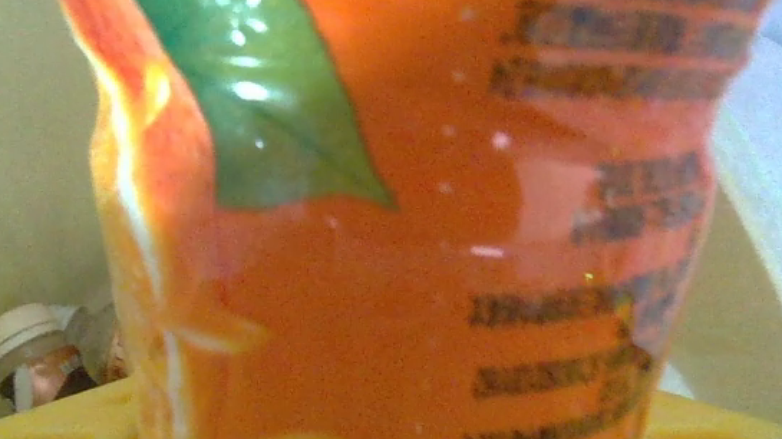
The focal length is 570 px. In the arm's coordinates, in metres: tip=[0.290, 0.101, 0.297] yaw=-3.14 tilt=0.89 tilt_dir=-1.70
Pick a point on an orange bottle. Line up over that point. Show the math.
Orange bottle: pixel (399, 211)
Spot straight below the gripper: (366, 397)
Offset right in the image ≈ -0.005 m, ignoring height (the point only appears right of the landing spot because of the viewpoint)
Offset up in the image ≈ 0.012 m
Image right, in the arm's axes = (cos(yaw), sin(yaw)) = (cos(-3.14), sin(-3.14)) = (-1.000, -0.002)
Image up, in the arm's axes = (-sin(yaw), cos(yaw)) = (0.002, -1.000)
Move = offset right × image right + offset up × image up = -0.005 × (-1.000, -0.002) + 0.012 × (0.002, -1.000) = (0.005, -0.012) m
Target = tip + move = (0.290, 0.101) + (0.005, -0.012) = (0.295, 0.089) m
Distance to move = √(0.005² + (-0.012)²) = 0.013 m
Lined up to begin with (within 0.02 m)? 0.013 < 0.02, so yes
